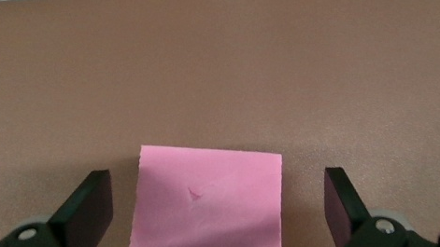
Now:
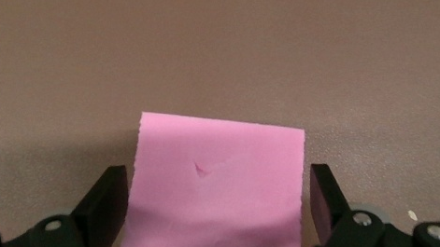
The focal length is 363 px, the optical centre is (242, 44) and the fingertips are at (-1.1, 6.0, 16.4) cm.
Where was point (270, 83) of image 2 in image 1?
[257, 108]
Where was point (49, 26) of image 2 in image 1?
[52, 65]
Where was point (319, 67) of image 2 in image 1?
[302, 91]
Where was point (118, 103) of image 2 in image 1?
[120, 133]
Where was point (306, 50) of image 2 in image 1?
[290, 76]
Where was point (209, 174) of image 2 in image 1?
[201, 197]
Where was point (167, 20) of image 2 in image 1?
[162, 55]
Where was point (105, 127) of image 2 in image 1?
[109, 155]
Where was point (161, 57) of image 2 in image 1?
[157, 89]
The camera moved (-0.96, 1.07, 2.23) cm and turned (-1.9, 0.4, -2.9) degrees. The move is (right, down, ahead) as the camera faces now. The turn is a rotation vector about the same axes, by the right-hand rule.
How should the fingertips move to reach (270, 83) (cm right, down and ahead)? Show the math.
In image 1: (257, 108)
Lens distortion: small
Corrected for the turn = (257, 108) rotated by (1.9, -0.4, 2.9) degrees = (251, 96)
Disparity in x = 251 - 270 = -19 px
Pixels from centre = 251 - 242 = 9 px
Depth = (focal length * move right - pixels from centre * move ahead) / disparity = (363 * (-0.96) - 9 * 2.23) / (-19) = (-348.48 - 20.07) / (-19) = -368.55 / (-19) = 19.4 cm
Right of the camera = (x - centre x) * depth / focal length = (270 - 242) * 19.4 / 363 = 1.5 cm
Down from the camera = (y - centre y) * depth / focal length = (83 - 44) * 19.4 / 363 = 2.1 cm
Offset = (right, down, depth) - fingertips = (1.5, 2.1, 19.4) - (-1.1, 6.0, 16.4) = (2.6, -3.9, 3.0) cm
Is that point where the fingertips would close? no
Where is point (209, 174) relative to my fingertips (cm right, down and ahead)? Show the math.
In image 1: (201, 197)
Lens distortion: small
Corrected for the turn = (201, 197) rotated by (1.9, -0.4, 2.9) degrees = (192, 181)
Disparity in x = 192 - 209 = -17 px
Pixels from centre = 192 - 242 = -50 px
Depth = (focal length * move right - pixels from centre * move ahead) / disparity = (363 * (-0.96) - (-50) * 2.23) / (-17) = (-348.48 - (-111.5)) / (-17) = -236.98 / (-17) = 13.9 cm
Right of the camera = (x - centre x) * depth / focal length = (209 - 242) * 13.9 / 363 = -1.3 cm
Down from the camera = (y - centre y) * depth / focal length = (174 - 44) * 13.9 / 363 = 5.0 cm
Offset = (right, down, depth) - fingertips = (-1.3, 5.0, 13.9) - (-1.1, 6.0, 16.4) = (-0.2, -1.0, -2.5) cm
Is that point where the fingertips would close? maybe
